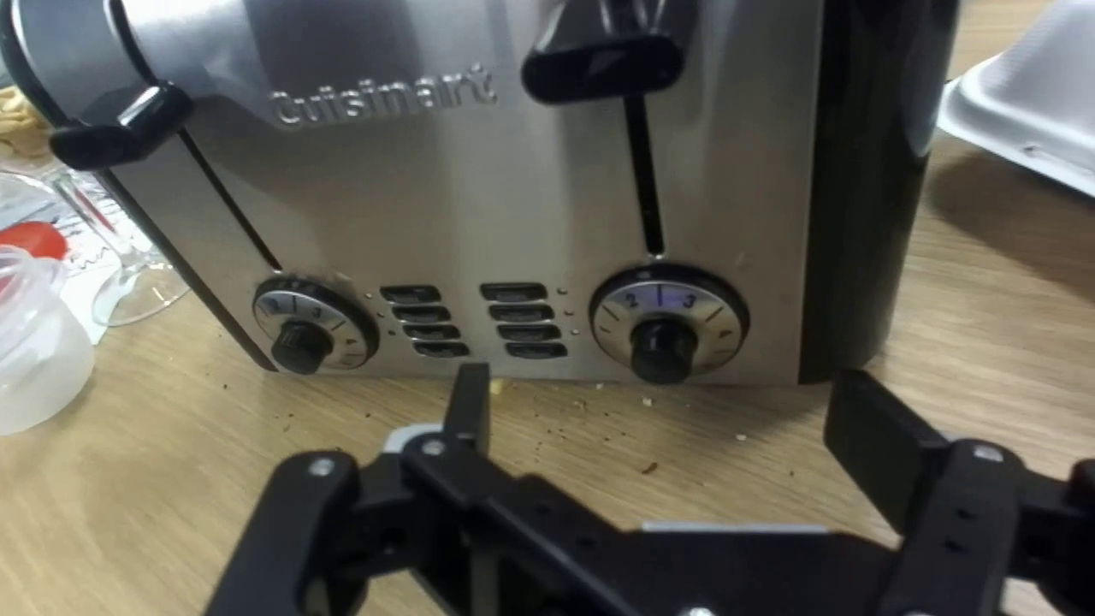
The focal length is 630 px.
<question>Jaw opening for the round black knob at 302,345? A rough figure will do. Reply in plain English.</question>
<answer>The real width of the round black knob at 302,345 is roughly 2 centimetres.</answer>
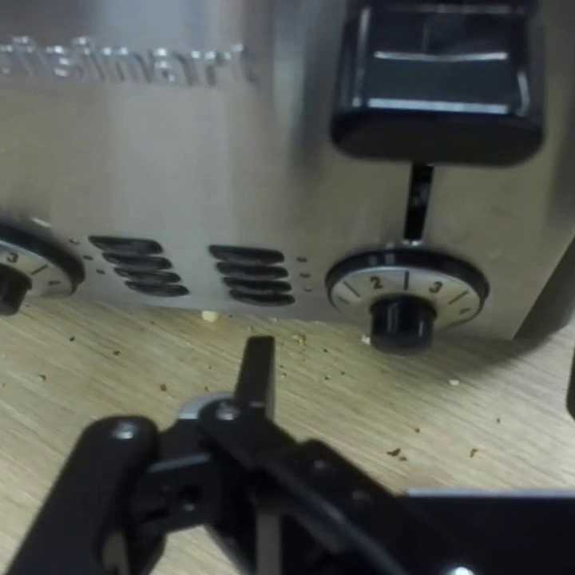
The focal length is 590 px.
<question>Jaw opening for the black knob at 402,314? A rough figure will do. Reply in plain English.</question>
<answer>The real width of the black knob at 402,314 is roughly 2 centimetres.</answer>
